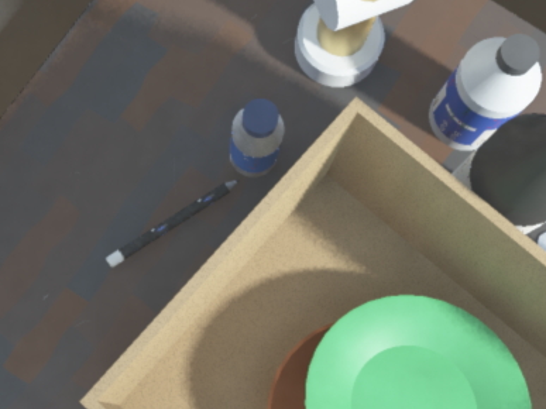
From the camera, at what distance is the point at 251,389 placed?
0.769m

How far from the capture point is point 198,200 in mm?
800

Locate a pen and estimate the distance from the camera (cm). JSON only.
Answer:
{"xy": [171, 223], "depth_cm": 79.2}

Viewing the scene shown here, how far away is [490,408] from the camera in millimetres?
728

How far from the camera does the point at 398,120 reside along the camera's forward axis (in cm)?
84.4

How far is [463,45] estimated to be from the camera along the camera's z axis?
0.867 meters

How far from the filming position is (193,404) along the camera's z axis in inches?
30.00

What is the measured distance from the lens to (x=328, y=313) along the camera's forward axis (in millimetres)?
791

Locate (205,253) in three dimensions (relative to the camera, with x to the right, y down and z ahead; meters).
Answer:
(-0.062, 0.045, 0.799)

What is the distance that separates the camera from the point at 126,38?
843 mm
